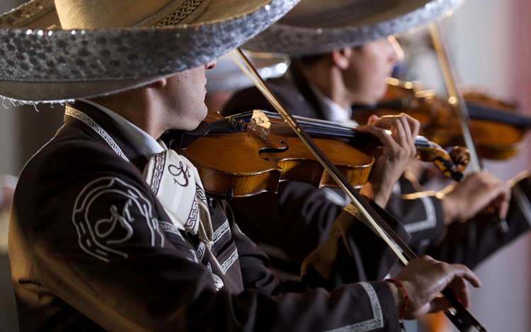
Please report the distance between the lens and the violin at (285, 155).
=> 1568 mm
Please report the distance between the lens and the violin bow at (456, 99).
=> 2331 mm
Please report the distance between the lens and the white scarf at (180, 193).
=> 1364 mm
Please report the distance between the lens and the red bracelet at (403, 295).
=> 1314 mm
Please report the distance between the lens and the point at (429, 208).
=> 2024 mm
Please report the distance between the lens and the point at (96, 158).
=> 1291 mm
